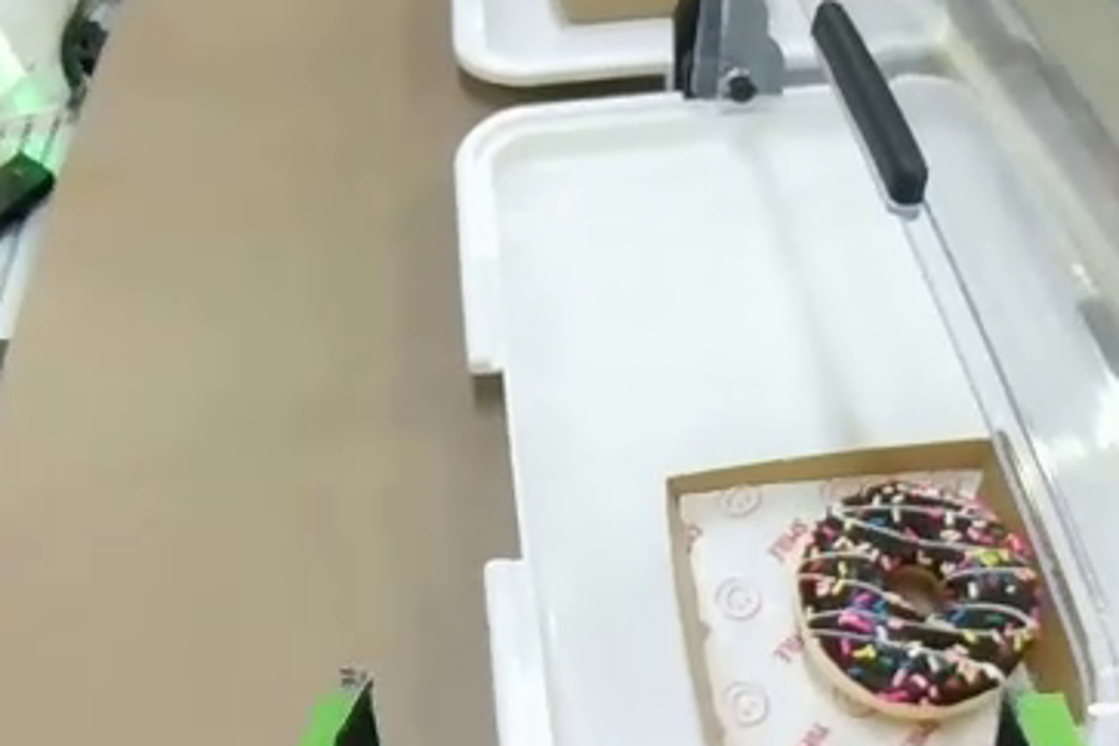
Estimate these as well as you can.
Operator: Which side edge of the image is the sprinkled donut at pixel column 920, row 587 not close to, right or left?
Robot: left
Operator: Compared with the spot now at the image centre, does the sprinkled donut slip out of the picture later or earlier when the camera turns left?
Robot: earlier
